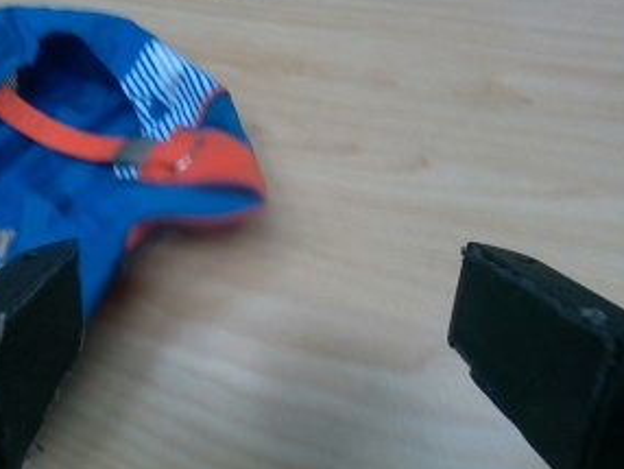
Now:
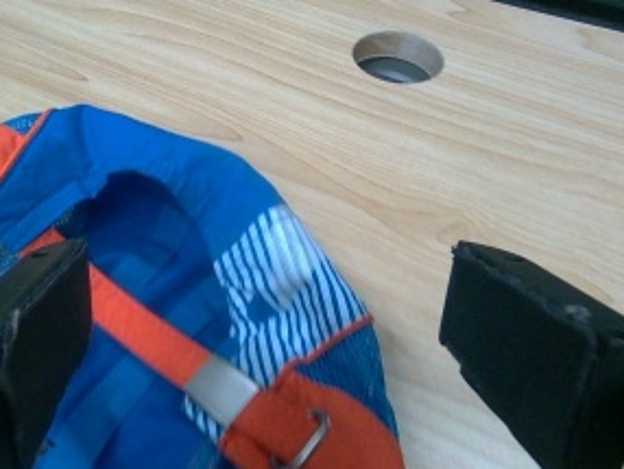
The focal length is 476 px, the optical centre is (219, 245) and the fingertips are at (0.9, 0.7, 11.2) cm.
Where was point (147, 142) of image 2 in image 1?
[61, 19]
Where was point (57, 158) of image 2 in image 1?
[0, 36]
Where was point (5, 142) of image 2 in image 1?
out of view
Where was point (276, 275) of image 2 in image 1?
[161, 78]
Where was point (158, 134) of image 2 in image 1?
[68, 14]
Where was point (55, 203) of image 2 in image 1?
[4, 68]
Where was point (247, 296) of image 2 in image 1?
[147, 102]
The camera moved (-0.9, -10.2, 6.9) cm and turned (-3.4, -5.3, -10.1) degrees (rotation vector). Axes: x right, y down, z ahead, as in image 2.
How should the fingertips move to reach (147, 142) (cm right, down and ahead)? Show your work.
Match in image 1: (61, 19)
Lens distortion: small
Corrected for the turn = (61, 19) rotated by (3.4, 5.3, 10.1) degrees = (149, -32)
Shift in y = -32 - 142 = -174 px
Pixels from centre = -32 - 245 = -277 px
Depth = (focal length × move down - pixels from centre × move ahead) / shift = (476 × (-10.2) - (-277) × 6.9) / (-174) = (-4855.2 - (-1911.3)) / (-174) = -2943.9 / (-174) = 16.9 cm
Right of the camera = (x - centre x) × depth / focal length = (147 - 219) × 16.9 / 476 = -2.6 cm
Down from the camera = (y - centre y) × depth / focal length = (142 - 245) × 16.9 / 476 = -3.7 cm
Offset = (right, down, depth) - fingertips = (-2.6, -3.7, 16.9) - (0.9, 0.7, 11.2) = (-3.5, -4.4, 5.7) cm
Is that point where the fingertips would close? no
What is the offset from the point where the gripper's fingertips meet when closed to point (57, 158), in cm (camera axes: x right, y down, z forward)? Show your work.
Match in image 1: (0, 36)
Lens distortion: small
Corrected for the turn = (0, 36) rotated by (3.4, 5.3, 10.1) degrees = (87, -22)
Shift in y = -22 - 158 = -180 px
Pixels from centre = -22 - 245 = -267 px
Depth = (focal length × move down - pixels from centre × move ahead) / shift = (476 × (-10.2) - (-267) × 6.9) / (-180) = (-4855.2 - (-1842.3)) / (-180) = -3012.9 / (-180) = 16.7 cm
Right of the camera = (x - centre x) × depth / focal length = (57 - 219) × 16.7 / 476 = -5.7 cm
Down from the camera = (y - centre y) × depth / focal length = (158 - 245) × 16.7 / 476 = -3.1 cm
Offset = (right, down, depth) - fingertips = (-5.7, -3.1, 16.7) - (0.9, 0.7, 11.2) = (-6.6, -3.8, 5.5) cm
Is that point where the fingertips would close? no
